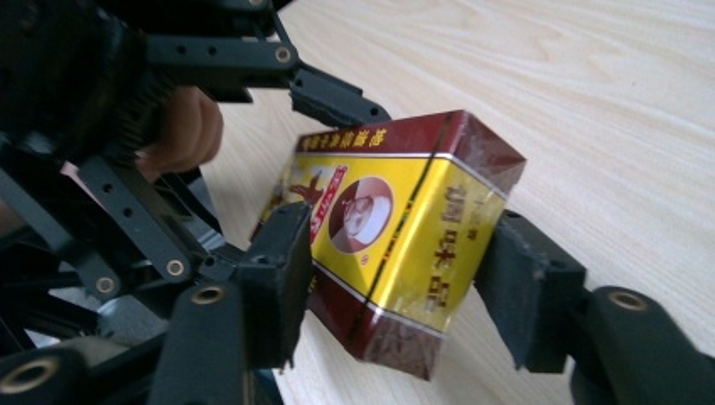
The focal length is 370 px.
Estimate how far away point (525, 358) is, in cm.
7.5
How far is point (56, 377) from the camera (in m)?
0.052
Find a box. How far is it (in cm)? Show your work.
Location: (405, 181)
Endpoints: (331, 331), (426, 117)
Apparent span = √((426 - 331)² + (331 - 117)²) = 234 px
True span ≈ 5.9 cm
Distance = focal length · true span / apparent span = 370 · 5.9 / 234 = 9.3 cm
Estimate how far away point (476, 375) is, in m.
0.144
